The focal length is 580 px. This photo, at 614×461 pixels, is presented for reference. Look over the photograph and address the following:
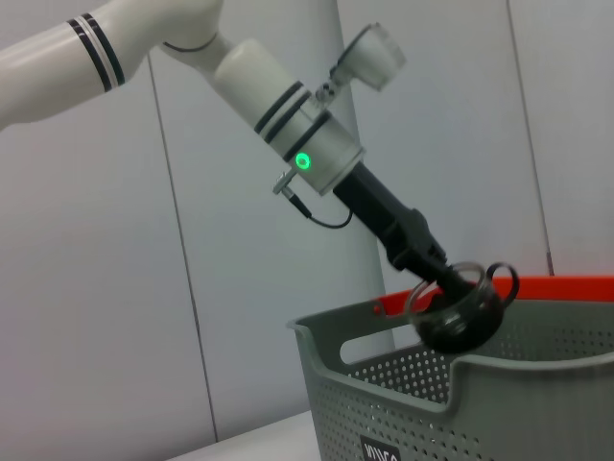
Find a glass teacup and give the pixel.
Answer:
(461, 308)

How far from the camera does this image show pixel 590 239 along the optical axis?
570 mm

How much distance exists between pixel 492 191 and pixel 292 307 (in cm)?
40.4

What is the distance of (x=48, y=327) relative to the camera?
0.80 metres

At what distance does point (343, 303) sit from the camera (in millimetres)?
1003

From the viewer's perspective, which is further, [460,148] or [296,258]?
[296,258]

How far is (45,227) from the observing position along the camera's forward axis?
80.1 centimetres

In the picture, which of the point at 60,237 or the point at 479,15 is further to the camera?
the point at 60,237

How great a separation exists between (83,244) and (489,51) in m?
0.59

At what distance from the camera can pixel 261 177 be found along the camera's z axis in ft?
3.11

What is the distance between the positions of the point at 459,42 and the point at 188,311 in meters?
0.54

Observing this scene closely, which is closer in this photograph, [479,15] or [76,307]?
[479,15]

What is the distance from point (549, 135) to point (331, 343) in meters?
0.31

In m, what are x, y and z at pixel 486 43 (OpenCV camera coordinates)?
(0.199, -0.215, 0.669)

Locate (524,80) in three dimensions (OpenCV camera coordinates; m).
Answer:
(0.225, -0.162, 0.623)

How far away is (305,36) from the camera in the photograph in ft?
3.26

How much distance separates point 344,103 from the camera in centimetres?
101.8

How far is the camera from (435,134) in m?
0.78
